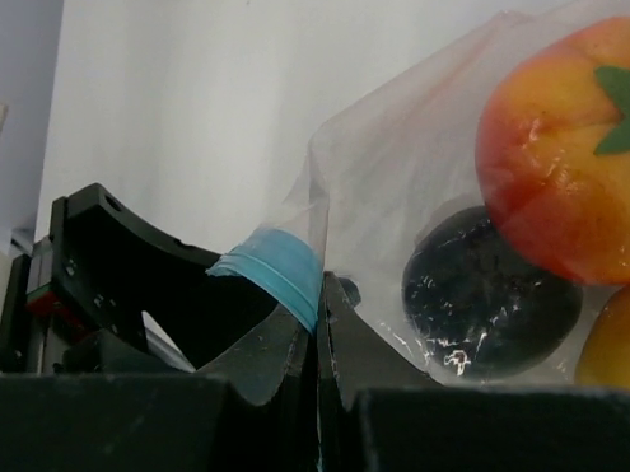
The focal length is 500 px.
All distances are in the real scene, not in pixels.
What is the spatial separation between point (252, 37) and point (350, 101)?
0.107 meters

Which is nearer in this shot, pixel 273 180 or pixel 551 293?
pixel 551 293

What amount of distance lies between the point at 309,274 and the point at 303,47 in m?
0.230

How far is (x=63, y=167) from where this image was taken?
0.569m

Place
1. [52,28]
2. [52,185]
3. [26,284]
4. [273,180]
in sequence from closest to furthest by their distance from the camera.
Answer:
[26,284] < [273,180] < [52,185] < [52,28]

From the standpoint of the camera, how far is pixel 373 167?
0.264 m

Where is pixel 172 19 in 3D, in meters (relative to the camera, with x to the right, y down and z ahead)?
(-0.120, -0.183, 0.414)

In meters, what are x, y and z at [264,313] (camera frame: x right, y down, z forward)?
(-0.021, 0.032, 0.208)

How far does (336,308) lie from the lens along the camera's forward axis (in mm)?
114

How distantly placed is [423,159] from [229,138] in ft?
0.542

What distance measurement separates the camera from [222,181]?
0.367 metres

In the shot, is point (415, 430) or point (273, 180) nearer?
point (415, 430)

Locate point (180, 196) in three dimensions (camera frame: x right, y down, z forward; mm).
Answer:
(-109, -32, 404)

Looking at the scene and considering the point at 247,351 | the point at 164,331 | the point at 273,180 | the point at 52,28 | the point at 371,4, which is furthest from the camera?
the point at 52,28

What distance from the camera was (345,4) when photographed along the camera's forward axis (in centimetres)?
28.6

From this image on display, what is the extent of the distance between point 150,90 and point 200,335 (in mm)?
303

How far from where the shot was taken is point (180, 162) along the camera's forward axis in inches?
15.92

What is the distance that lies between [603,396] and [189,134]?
0.392 meters

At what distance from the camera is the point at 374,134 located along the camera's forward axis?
266 mm

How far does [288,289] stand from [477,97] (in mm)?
161

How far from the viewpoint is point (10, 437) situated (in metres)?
0.032

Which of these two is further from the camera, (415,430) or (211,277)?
(211,277)

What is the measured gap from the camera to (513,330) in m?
0.184
